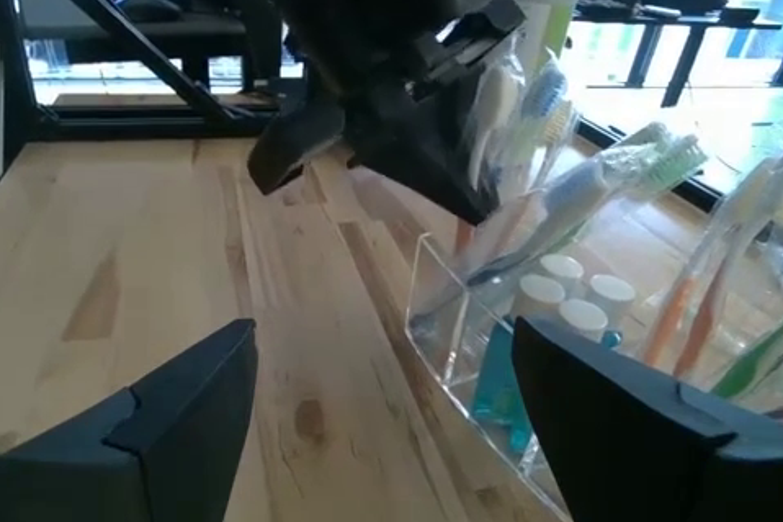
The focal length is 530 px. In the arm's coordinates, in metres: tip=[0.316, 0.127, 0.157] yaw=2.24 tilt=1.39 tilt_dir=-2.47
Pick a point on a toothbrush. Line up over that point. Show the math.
Toothbrush: at (775, 197)
Spot straight below the gripper: below the picture
Gap right in the picture ≈ 0.169 m
Gap up in the picture ≈ 0.114 m
Picture right, in the arm's axes = (cos(yaw), sin(yaw)) = (cos(2.24), sin(2.24)) = (-0.620, 0.784)
Picture up, in the arm's axes = (-sin(yaw), cos(yaw)) = (-0.784, -0.620)
Move = gap right × picture right + gap up × picture up = 0.169 × (-0.620, 0.784) + 0.114 × (-0.784, -0.620) = (-0.194, 0.062) m
Target = tip + move = (0.316, 0.127) + (-0.194, 0.062) = (0.122, 0.189) m
Length of the move = √((-0.194)² + 0.062²) = 0.204 m
Lined up before the move (within 0.02 m)? 0.204 ≥ 0.02, so no
